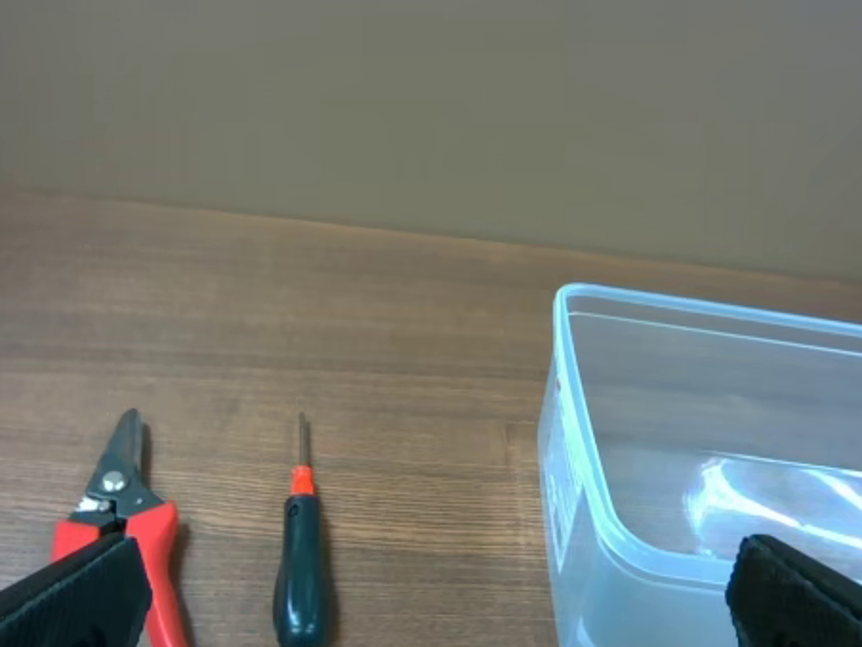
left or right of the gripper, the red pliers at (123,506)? Left.
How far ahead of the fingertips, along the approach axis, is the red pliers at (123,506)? Approx. 15.1 centimetres.
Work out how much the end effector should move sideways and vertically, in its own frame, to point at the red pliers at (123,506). Left 14.7 centimetres / down 11.9 centimetres.
